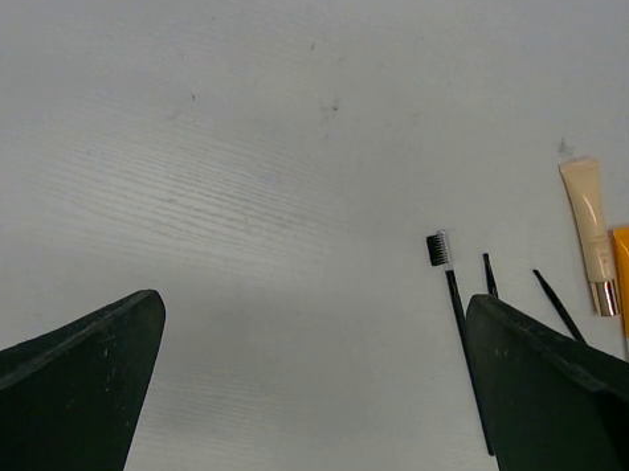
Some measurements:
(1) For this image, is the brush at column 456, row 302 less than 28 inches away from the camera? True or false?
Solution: true
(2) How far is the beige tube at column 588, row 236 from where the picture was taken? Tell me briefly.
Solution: About 15.7 inches from the camera.
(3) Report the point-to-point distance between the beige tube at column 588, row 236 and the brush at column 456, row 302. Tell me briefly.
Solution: I'd say 5.0 inches.
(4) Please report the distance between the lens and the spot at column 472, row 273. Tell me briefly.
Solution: Roughly 14.9 inches from the viewpoint.
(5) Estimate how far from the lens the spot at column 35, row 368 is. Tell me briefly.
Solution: I'd say 3.5 inches.
